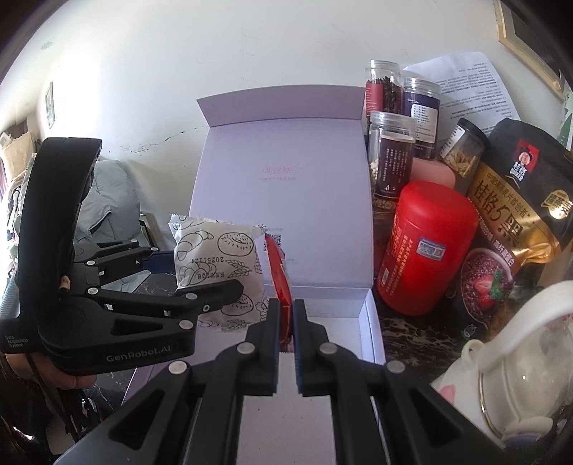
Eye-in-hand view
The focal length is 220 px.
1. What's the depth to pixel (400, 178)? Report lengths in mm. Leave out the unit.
226
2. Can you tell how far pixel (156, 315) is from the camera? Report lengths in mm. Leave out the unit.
103
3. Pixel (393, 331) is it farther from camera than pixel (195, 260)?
Yes.
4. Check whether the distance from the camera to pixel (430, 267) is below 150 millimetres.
No.
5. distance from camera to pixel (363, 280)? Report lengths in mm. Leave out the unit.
224
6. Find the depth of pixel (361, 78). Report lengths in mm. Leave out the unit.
282
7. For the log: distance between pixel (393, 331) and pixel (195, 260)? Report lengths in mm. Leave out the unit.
238
